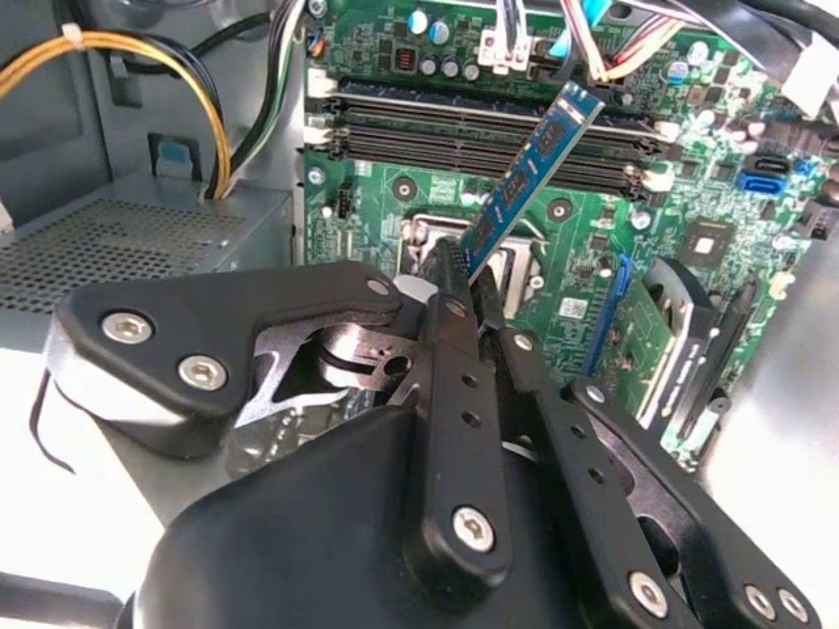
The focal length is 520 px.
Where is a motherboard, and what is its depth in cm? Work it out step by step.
Location: (607, 258)
Edge pixels: (310, 39), (784, 297)
Apparent span = √((784 - 310)² + (297 - 39)²) = 540 px
Real span ≈ 25.2 cm
Distance from the camera = focal length × real span / apparent span = 520 × 25.2 / 540 = 24.3 cm
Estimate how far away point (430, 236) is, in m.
0.26
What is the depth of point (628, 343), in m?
0.24
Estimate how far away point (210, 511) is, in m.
0.06
